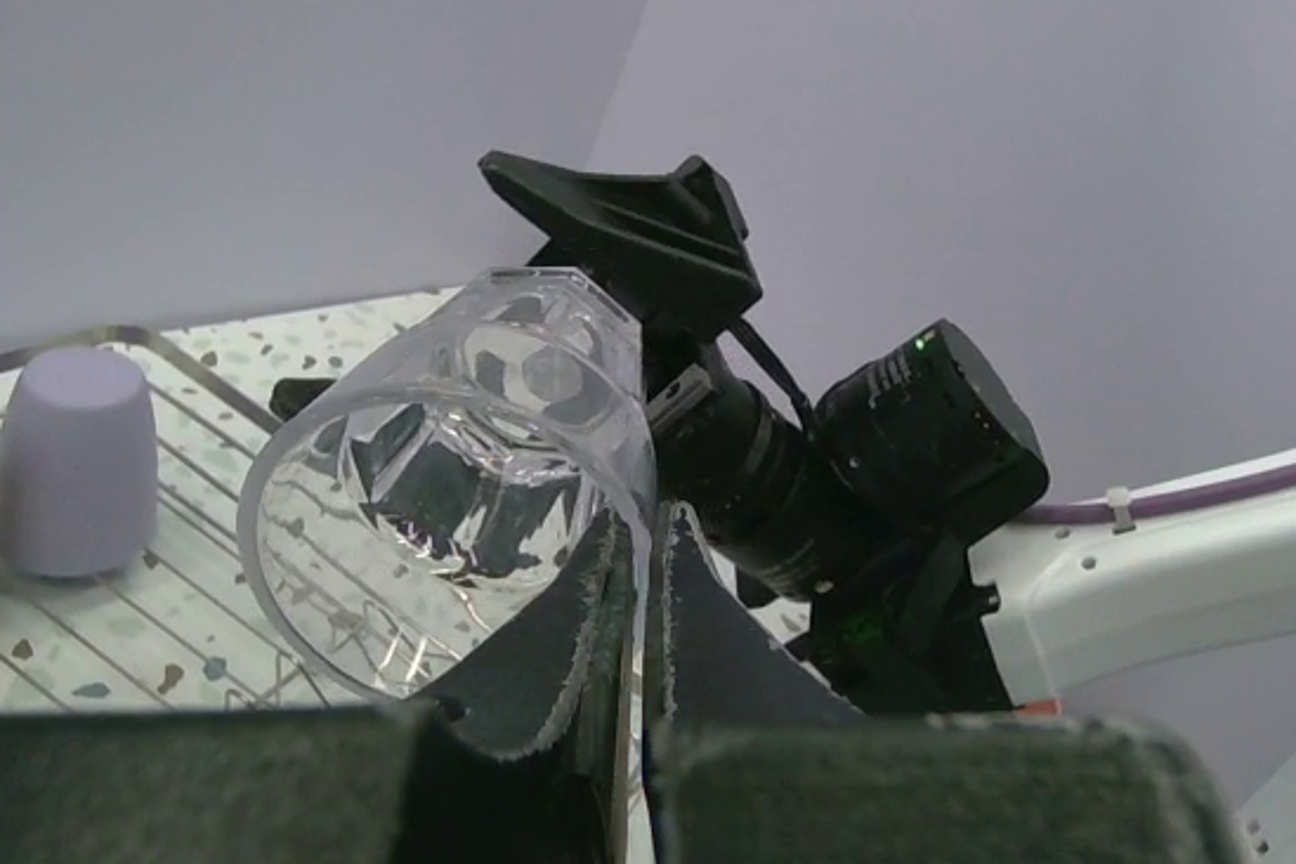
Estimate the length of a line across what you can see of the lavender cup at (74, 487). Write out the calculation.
Physical size ≈ 12.3 cm
Opposite edges: (74, 348), (74, 577)
Size in pixels = 577 - 348 = 229 px
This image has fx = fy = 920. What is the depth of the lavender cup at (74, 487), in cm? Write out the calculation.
Distance = focal length · physical size / size in pixels = 920 · 12.3 / 229 = 49.4 cm
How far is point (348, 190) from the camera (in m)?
0.78
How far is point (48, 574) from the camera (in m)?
0.48
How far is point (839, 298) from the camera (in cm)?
84.2
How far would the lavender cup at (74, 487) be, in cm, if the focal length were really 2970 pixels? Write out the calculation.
Distance = focal length · physical size / size in pixels = 2970 · 12.3 / 229 = 159.5 cm
